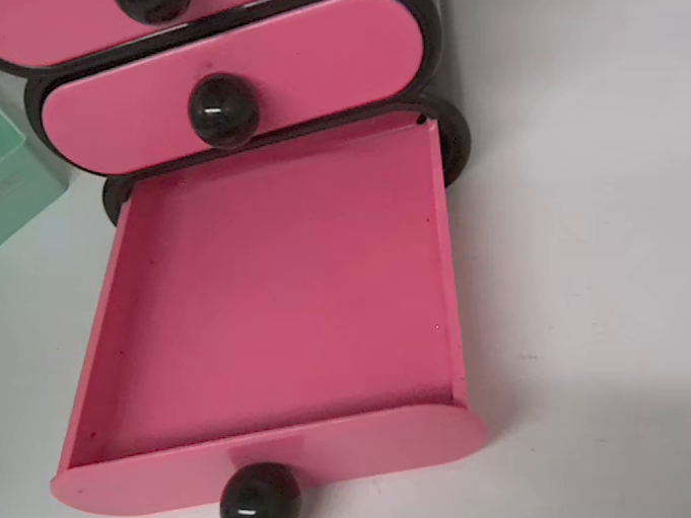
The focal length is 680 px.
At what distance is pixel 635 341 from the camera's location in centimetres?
27.5

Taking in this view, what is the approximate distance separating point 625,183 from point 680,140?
0.037m

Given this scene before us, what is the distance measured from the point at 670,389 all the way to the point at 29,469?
30.2 centimetres

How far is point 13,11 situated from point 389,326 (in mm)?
199

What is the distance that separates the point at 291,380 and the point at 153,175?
12.4cm

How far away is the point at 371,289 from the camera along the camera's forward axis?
12.91 inches

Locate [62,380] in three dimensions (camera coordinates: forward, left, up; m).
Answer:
(0.381, 0.150, -0.061)

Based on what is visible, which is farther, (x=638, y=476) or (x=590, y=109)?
(x=590, y=109)

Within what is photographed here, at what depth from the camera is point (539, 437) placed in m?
0.266

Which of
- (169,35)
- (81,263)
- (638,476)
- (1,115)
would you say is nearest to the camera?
(638,476)

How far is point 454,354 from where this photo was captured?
0.848 feet

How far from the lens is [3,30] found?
298 millimetres

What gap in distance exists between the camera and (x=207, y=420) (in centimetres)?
31.8

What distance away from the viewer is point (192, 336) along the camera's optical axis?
13.72 inches

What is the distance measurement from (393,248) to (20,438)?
21.3 centimetres

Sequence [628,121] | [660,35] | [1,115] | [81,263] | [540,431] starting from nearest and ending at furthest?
[540,431] < [628,121] < [660,35] < [81,263] < [1,115]

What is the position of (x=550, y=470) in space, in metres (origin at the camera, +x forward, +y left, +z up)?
(0.257, -0.080, -0.076)

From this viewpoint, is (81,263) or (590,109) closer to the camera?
(590,109)

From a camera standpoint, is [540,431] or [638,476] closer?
[638,476]

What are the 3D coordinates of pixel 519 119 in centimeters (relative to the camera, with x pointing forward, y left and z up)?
(37.8, -9.9, 7.3)

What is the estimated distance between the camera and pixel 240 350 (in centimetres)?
33.4

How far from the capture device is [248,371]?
1.068 ft

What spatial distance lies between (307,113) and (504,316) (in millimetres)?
126
